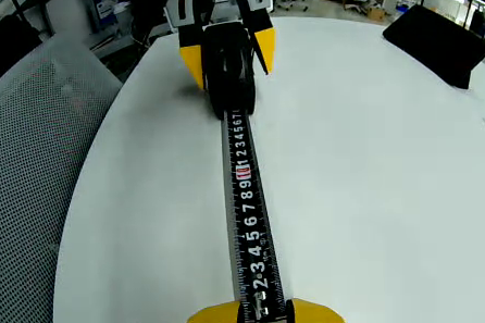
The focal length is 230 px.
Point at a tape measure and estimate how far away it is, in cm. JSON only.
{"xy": [249, 227], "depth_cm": 14.4}
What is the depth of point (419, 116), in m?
0.220
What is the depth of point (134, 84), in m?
0.305
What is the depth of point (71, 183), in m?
0.204
